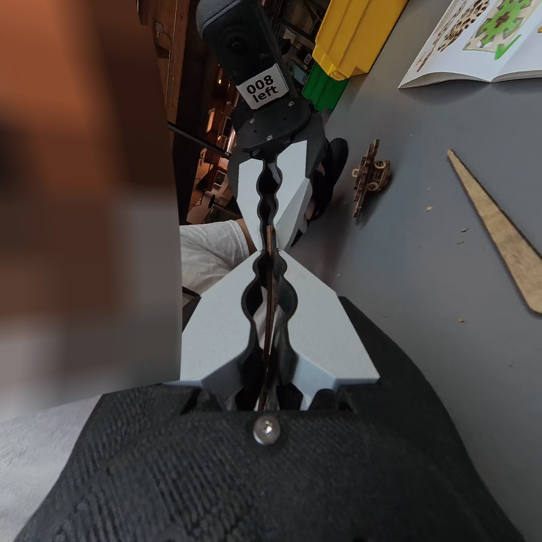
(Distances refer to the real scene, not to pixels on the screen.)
distance from point <529, 327> to point <251, 276> is roughly 3.8 inches
Measured from the camera, point <447, 200> is 4.7 inches away.
Point <529, 89> appears at a camera distance of 3.9 inches.
Between point <224, 49> and point <529, 327>, the one lying at greater depth is point <224, 49>.
Measured from the camera, the farther of point <360, 153> and point <251, 276> is point <360, 153>.
